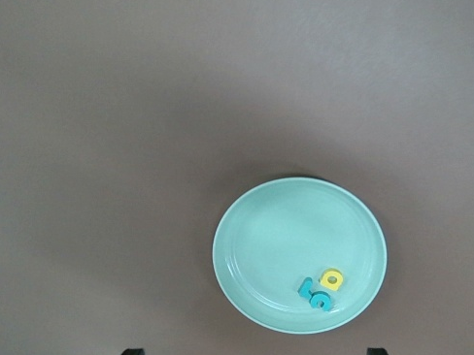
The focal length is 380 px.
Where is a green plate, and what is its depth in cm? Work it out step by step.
Pixel: (293, 229)
Edge pixels: (213, 255), (386, 255)
Size in the image = 386 − 213 = 173 px
Actual size ≈ 19.6 cm
Depth = focal length × actual size ÷ size in the image = 380 × 19.6 ÷ 173 = 43.1 cm
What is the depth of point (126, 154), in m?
0.43
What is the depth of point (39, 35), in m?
0.39
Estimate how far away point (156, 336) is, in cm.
50.9
